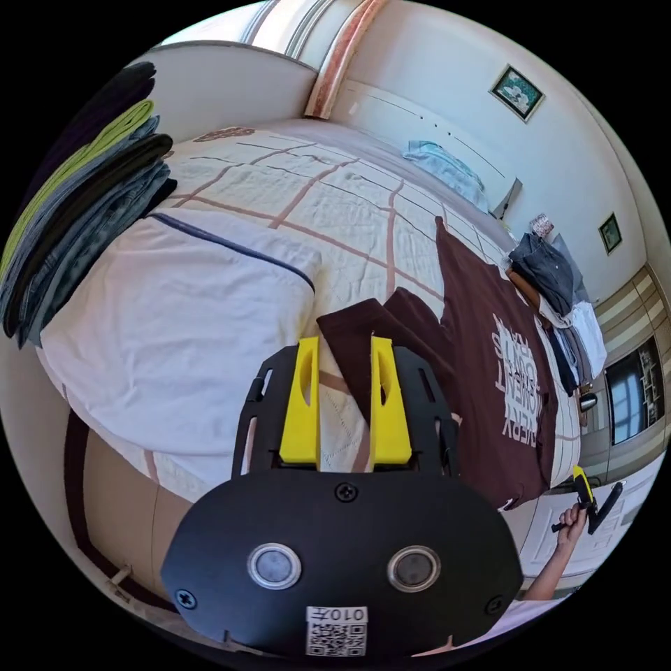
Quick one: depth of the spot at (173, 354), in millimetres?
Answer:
approx. 116 mm
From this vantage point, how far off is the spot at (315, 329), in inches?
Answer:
approx. 7.3 in
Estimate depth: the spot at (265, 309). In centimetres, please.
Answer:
approx. 14.4 cm
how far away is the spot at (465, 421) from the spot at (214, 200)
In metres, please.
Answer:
approx. 0.482 m
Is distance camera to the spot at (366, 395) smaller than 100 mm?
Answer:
no
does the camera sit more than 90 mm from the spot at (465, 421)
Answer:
yes
